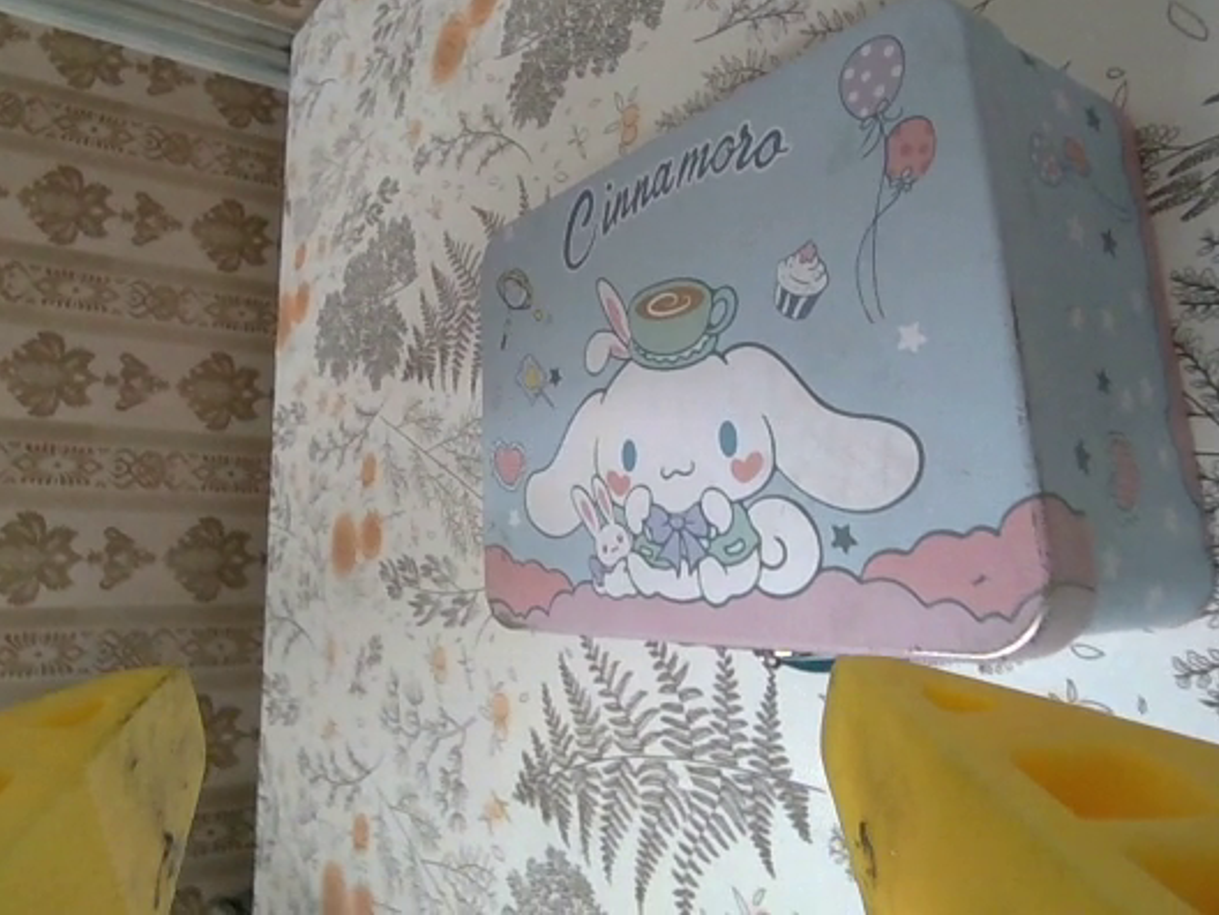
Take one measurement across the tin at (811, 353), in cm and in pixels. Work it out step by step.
Physical span ~ 18.3 cm
Edges: (482, 408), (1161, 295)
Apparent span = sqrt((1161 - 482)**2 + (408 - 295)**2) = 688 px
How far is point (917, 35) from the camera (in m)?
0.176
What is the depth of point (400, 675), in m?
0.484
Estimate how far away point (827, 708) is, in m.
0.094
